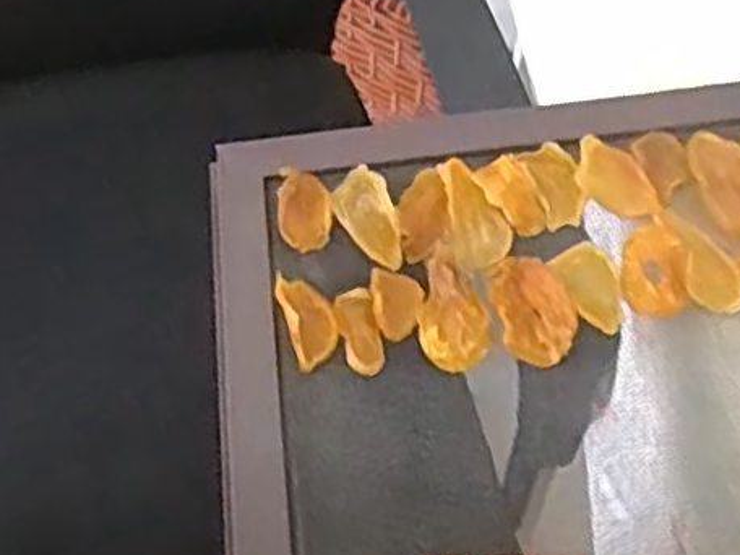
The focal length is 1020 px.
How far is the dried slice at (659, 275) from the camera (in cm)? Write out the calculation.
Endpoints: (655, 222), (655, 317)
True size ≈ 3.2 cm
Size in the image = 317 - 222 = 95 px
Distance = focal length · true size / size in the image = 1020 · 3.2 / 95 = 34.4 cm
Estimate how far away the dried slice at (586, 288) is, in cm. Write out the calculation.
Endpoints: (567, 249), (617, 333)
True size ≈ 3.3 cm
Size in the image = √((617 - 567)² + (333 - 249)²) = 98 px
Distance = focal length · true size / size in the image = 1020 · 3.3 / 98 = 34.3 cm
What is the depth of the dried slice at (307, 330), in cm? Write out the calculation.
Endpoints: (280, 277), (312, 371)
True size ≈ 3.3 cm
Size in the image = √((312 - 280)² + (371 - 277)²) = 99 px
Distance = focal length · true size / size in the image = 1020 · 3.3 / 99 = 34.0 cm
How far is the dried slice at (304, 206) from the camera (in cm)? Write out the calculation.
Endpoints: (304, 172), (304, 253)
True size ≈ 2.9 cm
Size in the image = 253 - 172 = 81 px
Distance = focal length · true size / size in the image = 1020 · 2.9 / 81 = 36.5 cm
